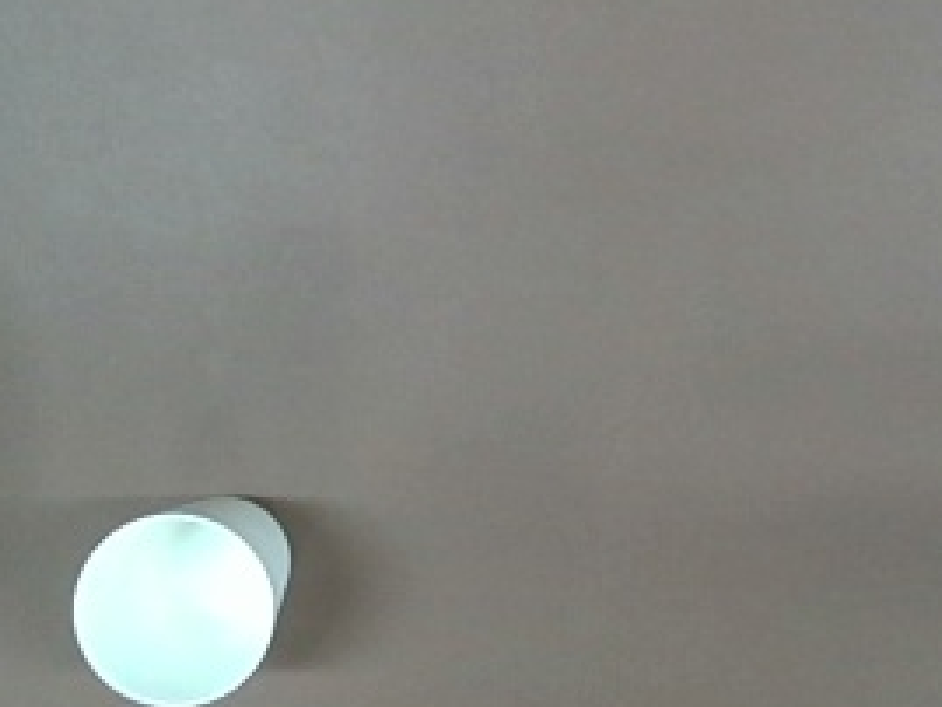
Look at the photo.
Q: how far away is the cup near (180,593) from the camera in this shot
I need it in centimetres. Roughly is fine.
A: The camera is 52 centimetres from the cup near (180,593).
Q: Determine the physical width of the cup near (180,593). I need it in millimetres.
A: I'd estimate 81 millimetres.
